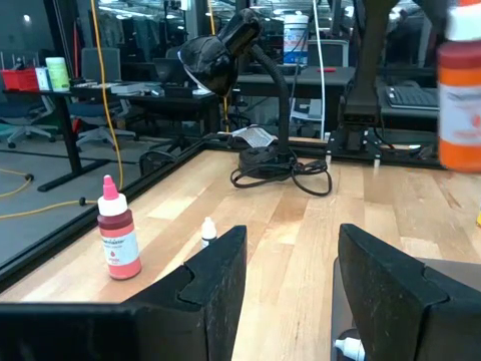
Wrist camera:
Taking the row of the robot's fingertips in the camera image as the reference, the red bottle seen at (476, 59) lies above it.
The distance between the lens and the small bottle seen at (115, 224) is 0.340 m.
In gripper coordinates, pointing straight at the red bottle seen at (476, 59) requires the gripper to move up.
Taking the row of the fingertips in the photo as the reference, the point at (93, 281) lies below it.
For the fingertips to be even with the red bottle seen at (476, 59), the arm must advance 0.097 m.
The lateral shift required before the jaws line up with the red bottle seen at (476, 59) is 0.107 m right.
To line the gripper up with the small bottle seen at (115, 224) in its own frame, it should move 0.170 m left and 0.100 m down.
